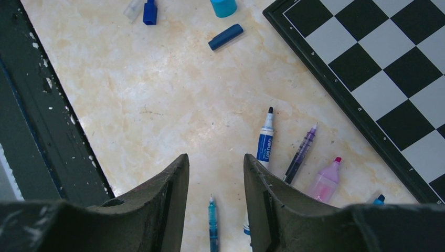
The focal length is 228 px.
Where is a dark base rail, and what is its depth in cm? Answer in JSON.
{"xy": [47, 120], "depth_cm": 30.9}
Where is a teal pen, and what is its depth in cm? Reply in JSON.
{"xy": [213, 220], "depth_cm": 25.4}
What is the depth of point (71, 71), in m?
0.308
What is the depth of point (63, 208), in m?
0.034
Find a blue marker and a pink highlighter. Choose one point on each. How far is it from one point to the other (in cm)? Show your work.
Blue marker: at (267, 139), depth ~ 24.0 cm
Pink highlighter: at (325, 180), depth ~ 22.8 cm
Offset in the image plane ~ 7.1 cm
Depth offset = 24.0 - 22.8 = 1.2 cm
Total distance = sqrt(offset in the image plane**2 + depth offset**2) = sqrt(7.1**2 + 1.2**2) = 7.2 cm
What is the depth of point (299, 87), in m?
0.250
